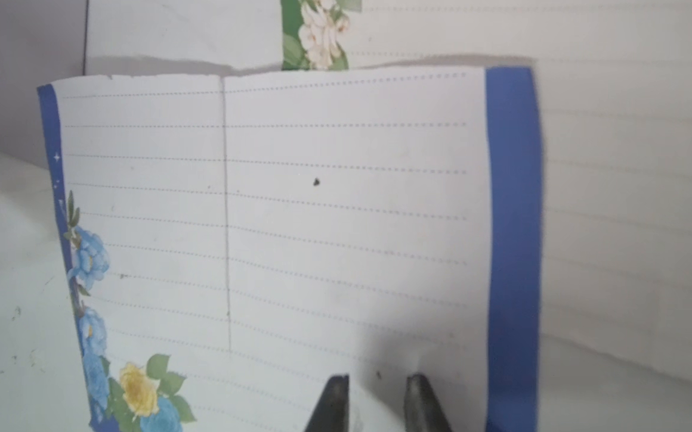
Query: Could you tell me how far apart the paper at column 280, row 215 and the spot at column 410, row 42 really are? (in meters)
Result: Looks like 0.054 m.
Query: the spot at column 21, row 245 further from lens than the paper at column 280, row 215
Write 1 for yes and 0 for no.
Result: 1
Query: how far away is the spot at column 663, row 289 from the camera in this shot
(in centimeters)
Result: 7.1 cm, roughly.
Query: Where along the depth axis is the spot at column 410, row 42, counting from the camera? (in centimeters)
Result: It's roughly 8.6 cm from the lens.
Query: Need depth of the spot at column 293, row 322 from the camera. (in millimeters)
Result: 115 mm, roughly.
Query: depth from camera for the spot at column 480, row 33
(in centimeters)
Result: The depth is 7.8 cm.
